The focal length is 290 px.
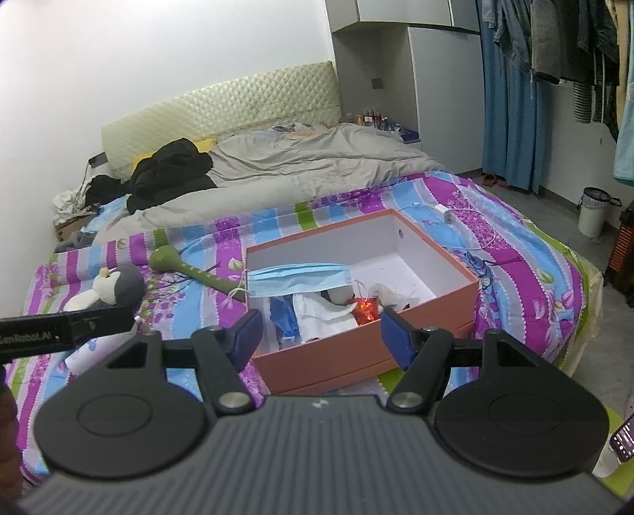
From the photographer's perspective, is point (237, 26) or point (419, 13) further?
point (237, 26)

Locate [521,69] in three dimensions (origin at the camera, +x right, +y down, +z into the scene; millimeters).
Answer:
(947, -836, 976)

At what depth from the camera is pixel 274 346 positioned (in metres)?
0.472

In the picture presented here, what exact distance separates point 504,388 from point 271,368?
1.152 feet

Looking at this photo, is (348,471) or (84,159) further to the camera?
(84,159)

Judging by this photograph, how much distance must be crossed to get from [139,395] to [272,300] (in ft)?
1.489

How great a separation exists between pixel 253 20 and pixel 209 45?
0.378 m

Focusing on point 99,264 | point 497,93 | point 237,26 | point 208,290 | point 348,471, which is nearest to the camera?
point 348,471

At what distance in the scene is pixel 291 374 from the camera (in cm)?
37.3

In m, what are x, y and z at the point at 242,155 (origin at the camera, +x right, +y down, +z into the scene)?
(-0.358, -0.404, 1.246)

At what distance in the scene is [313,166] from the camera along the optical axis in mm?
1119

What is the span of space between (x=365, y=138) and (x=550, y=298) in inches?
42.98

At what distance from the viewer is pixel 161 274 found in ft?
2.495

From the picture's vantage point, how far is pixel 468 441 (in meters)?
0.040

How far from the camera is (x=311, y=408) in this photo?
5.4cm

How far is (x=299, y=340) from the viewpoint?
44.8cm

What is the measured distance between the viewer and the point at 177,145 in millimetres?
1250

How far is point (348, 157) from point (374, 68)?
55.50 inches

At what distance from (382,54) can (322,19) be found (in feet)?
1.805

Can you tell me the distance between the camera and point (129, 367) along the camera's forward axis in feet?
0.225

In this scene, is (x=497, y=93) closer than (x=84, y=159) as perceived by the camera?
No

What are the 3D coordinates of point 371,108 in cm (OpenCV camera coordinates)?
(39.4, -110.2, 218.2)

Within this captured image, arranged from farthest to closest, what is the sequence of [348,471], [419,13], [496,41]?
[419,13] → [496,41] → [348,471]
